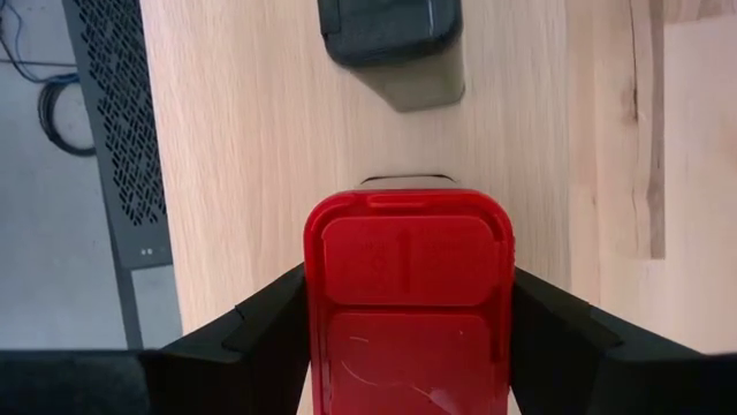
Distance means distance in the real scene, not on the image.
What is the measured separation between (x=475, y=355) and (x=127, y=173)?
61.1cm

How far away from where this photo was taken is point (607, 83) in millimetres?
269

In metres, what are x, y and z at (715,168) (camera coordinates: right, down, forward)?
(0.242, -0.030, 0.260)

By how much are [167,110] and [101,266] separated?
1428mm

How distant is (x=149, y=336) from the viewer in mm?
1299

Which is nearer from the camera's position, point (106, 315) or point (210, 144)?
point (210, 144)

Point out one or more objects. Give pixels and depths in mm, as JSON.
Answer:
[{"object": "red tin", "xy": [408, 301], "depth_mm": 84}]

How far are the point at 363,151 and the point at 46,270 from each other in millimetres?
1721

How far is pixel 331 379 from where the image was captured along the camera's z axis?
0.293ft

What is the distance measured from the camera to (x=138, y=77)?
0.525 meters

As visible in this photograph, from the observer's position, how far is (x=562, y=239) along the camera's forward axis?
0.503ft

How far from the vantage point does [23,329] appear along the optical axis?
1438 millimetres

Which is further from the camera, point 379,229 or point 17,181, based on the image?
point 17,181

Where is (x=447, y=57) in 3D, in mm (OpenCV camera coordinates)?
(18, -36, 87)

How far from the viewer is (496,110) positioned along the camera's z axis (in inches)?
6.03

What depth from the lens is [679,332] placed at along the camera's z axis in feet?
0.908

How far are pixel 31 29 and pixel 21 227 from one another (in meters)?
0.703

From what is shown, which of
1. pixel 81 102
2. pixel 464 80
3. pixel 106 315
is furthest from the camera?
pixel 106 315
